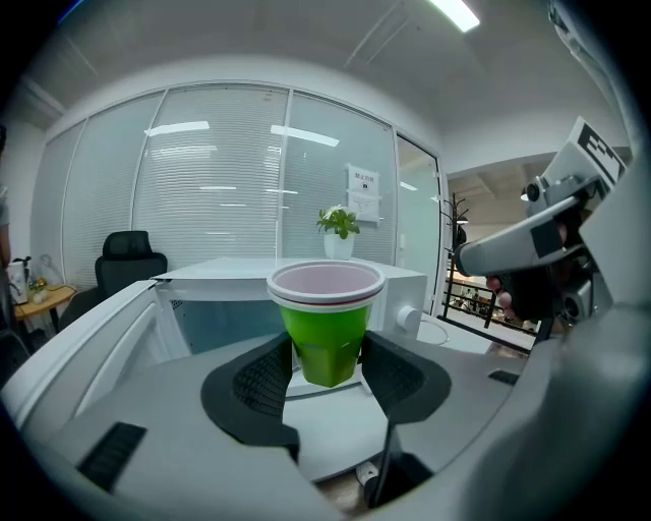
Give me the depth of the green plastic cup at pixel (327, 324). Answer in centimeters. Leave out the unit.
=> 7
What's the range from the camera to the spot at (365, 197) in centimeters? Leave out the unit.
=> 128
distance camera the spot at (208, 139)
Answer in centimeters. Leave out the unit.
=> 77
What depth does the camera see the spot at (410, 191) at in centimeters? Leave out the unit.
=> 154
how far away is the spot at (365, 197) from the green plastic cup at pixel (327, 324)
Answer in centimeters. Leave out the unit.
=> 138
So how far away from us is the spot at (188, 282) in this picture in centimeters? Leave out the unit.
=> 17
